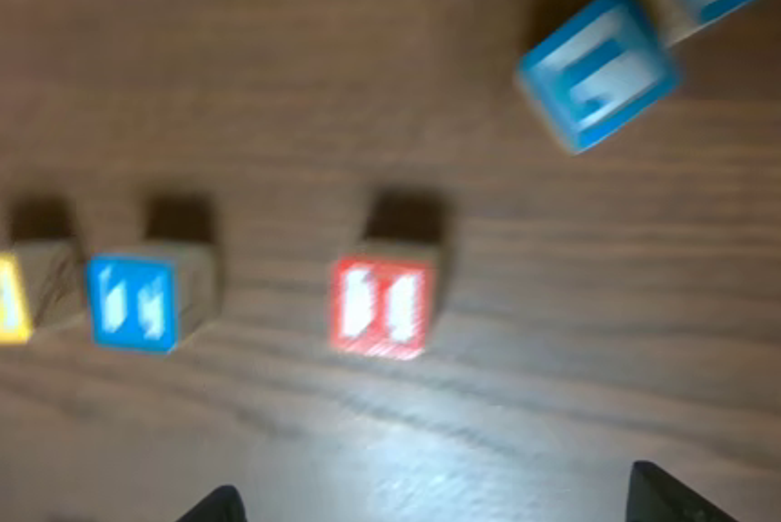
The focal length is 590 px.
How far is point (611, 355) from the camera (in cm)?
20.4
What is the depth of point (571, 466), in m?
0.218
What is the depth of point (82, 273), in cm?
22.9
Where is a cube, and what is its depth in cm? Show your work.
Position in the image: (596, 73)
Edge pixels: (563, 25), (630, 118)
Span in pixels = √((630 − 563)² + (118 − 25)²) = 115 px
Real span ≈ 3.0 cm
Distance from the camera = focal length × real span ÷ span in pixels = 590 × 3.0 ÷ 115 = 15.4 cm
